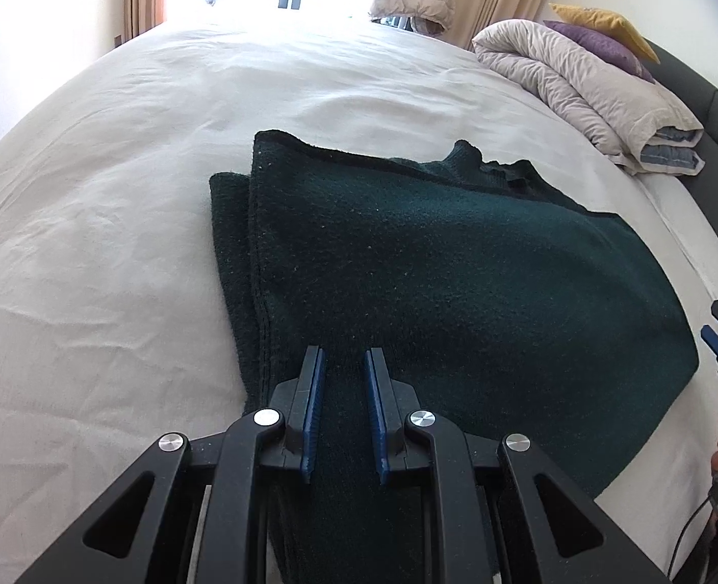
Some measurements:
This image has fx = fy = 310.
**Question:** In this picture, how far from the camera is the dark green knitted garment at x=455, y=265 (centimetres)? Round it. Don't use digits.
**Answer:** sixteen centimetres

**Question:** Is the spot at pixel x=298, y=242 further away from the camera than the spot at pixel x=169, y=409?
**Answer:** yes

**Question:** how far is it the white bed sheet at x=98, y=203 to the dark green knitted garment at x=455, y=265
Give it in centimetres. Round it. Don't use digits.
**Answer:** twenty-one centimetres

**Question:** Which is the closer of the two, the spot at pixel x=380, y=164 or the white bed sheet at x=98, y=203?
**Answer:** the white bed sheet at x=98, y=203

